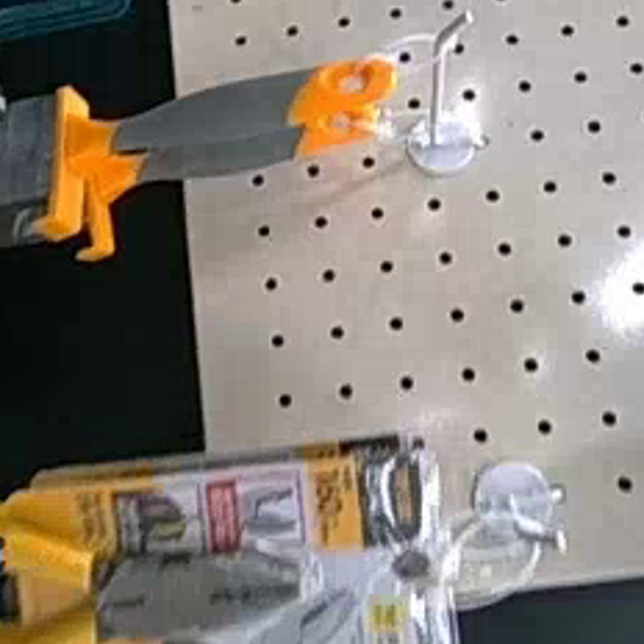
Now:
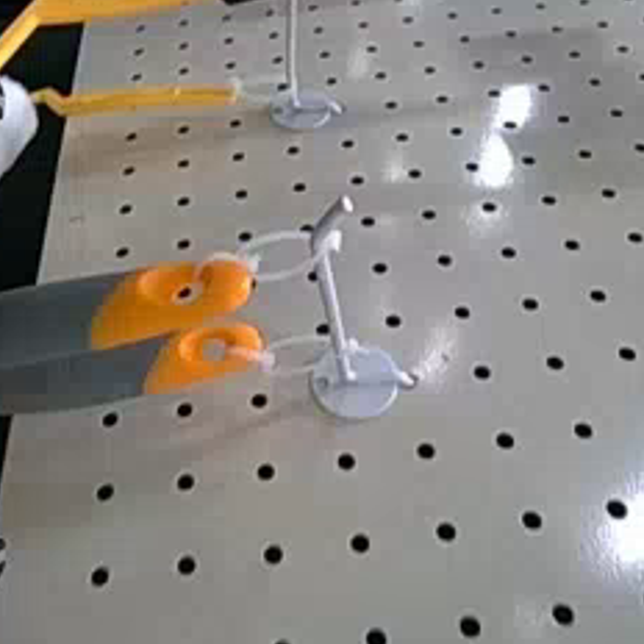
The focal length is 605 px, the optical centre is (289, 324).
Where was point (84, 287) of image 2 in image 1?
[279, 82]
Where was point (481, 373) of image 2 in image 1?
[536, 136]
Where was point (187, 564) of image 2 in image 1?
[329, 275]
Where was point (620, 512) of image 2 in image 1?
[626, 233]
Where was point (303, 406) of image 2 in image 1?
[402, 165]
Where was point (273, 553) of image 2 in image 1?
[386, 266]
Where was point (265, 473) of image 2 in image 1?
[376, 214]
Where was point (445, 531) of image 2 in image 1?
[504, 249]
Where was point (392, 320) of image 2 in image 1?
[468, 94]
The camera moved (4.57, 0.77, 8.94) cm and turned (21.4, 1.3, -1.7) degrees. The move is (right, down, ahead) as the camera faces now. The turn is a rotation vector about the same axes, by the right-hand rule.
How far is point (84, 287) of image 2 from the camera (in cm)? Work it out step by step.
Same point in image 1: (279, 82)
Lens distortion: small
Without the rotation = (279, 82) rotated by (-21.4, -1.3, 1.7) degrees = (270, 319)
Shift in x = 270 - 84 = 186 px
Pixels from centre = 270 - 289 = -19 px
Depth = (focal length * move right - pixels from centre * move ahead) / shift = (605 * 4.57 - (-19) * 8.94) / 186 = (2764.85 - (-169.86)) / 186 = 2934.71 / 186 = 15.8 cm
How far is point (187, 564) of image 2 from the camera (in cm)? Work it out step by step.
Same point in image 1: (329, 275)
Lens distortion: small
Without the rotation = (329, 275) rotated by (-21.4, -1.3, 1.7) degrees = (314, 507)
Shift in x = 314 - 187 = 127 px
Pixels from centre = 314 - 289 = 25 px
Depth = (focal length * move right - pixels from centre * move ahead) / shift = (605 * 4.57 - 25 * 8.94) / 127 = (2764.85 - 223.5) / 127 = 2541.35 / 127 = 20.0 cm
